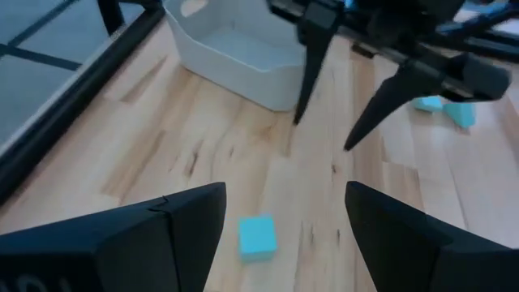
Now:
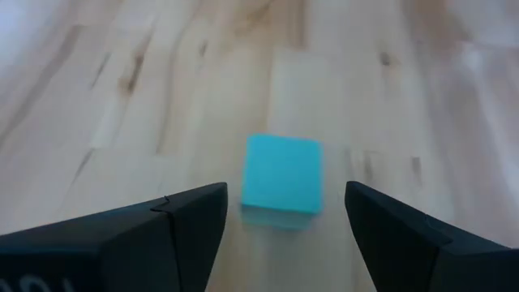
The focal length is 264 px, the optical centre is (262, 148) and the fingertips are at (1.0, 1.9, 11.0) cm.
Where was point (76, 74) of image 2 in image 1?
[162, 161]
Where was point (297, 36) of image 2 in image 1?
[286, 149]
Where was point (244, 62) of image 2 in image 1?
[253, 164]
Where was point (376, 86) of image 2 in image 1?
[326, 186]
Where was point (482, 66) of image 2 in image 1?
[390, 178]
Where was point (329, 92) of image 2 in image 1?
[299, 187]
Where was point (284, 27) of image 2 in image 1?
[279, 142]
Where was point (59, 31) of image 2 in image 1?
[153, 133]
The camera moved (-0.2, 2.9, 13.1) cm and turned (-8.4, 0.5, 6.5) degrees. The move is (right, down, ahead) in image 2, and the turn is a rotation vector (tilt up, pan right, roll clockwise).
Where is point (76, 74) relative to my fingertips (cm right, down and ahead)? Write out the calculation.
Same point in image 1: (162, 161)
Lens distortion: small
With the camera's turn undone = (162, 161) rotated by (8.4, -0.5, -6.5) degrees = (159, 134)
Disparity in x = 159 - 76 = 83 px
Pixels from centre = 159 - 262 = -103 px
Depth = (focal length * move right - pixels from centre * move ahead) / disparity = (264 * (-0.2) - (-103) * 13.1) / 83 = (-52.8 - (-1349.3)) / 83 = 1296.5 / 83 = 15.6 cm
Right of the camera ~ -11.1 cm
Down from the camera ~ -4.5 cm
Offset = (right, down, depth) - fingertips = (-11.1, -4.5, 15.6) - (1.0, 1.9, 11.0) = (-12.1, -6.4, 4.6) cm
If I closed now, would that point be between the fingertips? no
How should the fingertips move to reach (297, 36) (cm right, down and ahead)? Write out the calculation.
Same point in image 1: (286, 149)
Lens distortion: small
With the camera's turn undone = (286, 149) rotated by (8.4, -0.5, -6.5) degrees = (282, 107)
Disparity in y = 107 - 36 = 71 px
Pixels from centre = 107 - 148 = -41 px
Depth = (focal length * move down - pixels from centre * move ahead) / disparity = (264 * 2.9 - (-41) * 13.1) / 71 = (765.6 - (-537.1)) / 71 = 1302.7 / 71 = 18.3 cm
Right of the camera = (x - centre x) * depth / focal length = (297 - 262) * 18.3 / 264 = 2.4 cm
Down from the camera = (y - centre y) * depth / focal length = (36 - 148) * 18.3 / 264 = -7.8 cm
Offset = (right, down, depth) - fingertips = (2.4, -7.8, 18.3) - (1.0, 1.9, 11.0) = (1.4, -9.7, 7.3) cm
If I closed now, would that point be between the fingertips? no
